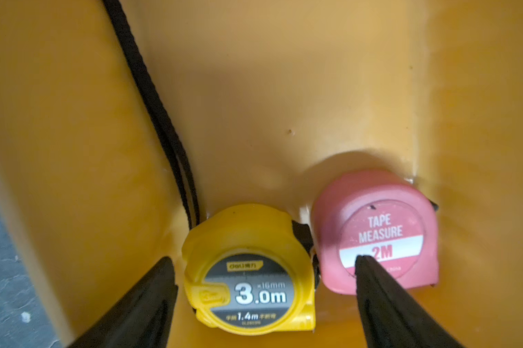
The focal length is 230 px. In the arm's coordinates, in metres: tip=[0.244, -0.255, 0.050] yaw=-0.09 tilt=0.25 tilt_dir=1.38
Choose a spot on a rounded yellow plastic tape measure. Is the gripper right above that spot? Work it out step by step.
Rounded yellow plastic tape measure: pixel (249, 284)
Going straight down, the gripper lands at: (262, 268)
Offset right in the image ≈ -0.005 m
Offset up in the image ≈ -0.008 m
Image right, in the arm's axes = (cos(yaw), sin(yaw)) = (cos(-0.09), sin(-0.09)) = (0.996, -0.090)
Image up, in the arm's axes = (-sin(yaw), cos(yaw)) = (0.090, 0.996)
Move = offset right * image right + offset up * image up = -0.005 * (0.996, -0.090) + (-0.008) * (0.090, 0.996) = (-0.006, -0.008) m
Goal = tip + move = (0.244, -0.255) + (-0.006, -0.008) = (0.238, -0.263) m
Length of the move = sqrt((-0.006)^2 + (-0.008)^2) = 0.010 m
Lined up (within 0.02 m)? 0.010 < 0.02, so yes
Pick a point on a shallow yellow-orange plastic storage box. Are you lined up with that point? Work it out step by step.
Shallow yellow-orange plastic storage box: pixel (331, 58)
Going straight down, the gripper lands at: (262, 268)
Offset right in the image ≈ 0.034 m
Offset up in the image ≈ 0.082 m
Image right, in the arm's axes = (cos(yaw), sin(yaw)) = (cos(-0.09), sin(-0.09)) = (0.996, -0.090)
Image up, in the arm's axes = (-sin(yaw), cos(yaw)) = (0.090, 0.996)
Move = offset right * image right + offset up * image up = 0.034 * (0.996, -0.090) + 0.082 * (0.090, 0.996) = (0.041, 0.079) m
Goal = tip + move = (0.244, -0.255) + (0.041, 0.079) = (0.285, -0.176) m
Length of the move = sqrt(0.041^2 + 0.079^2) = 0.089 m
Lined up (within 0.02 m)? 0.089 >= 0.02, so no
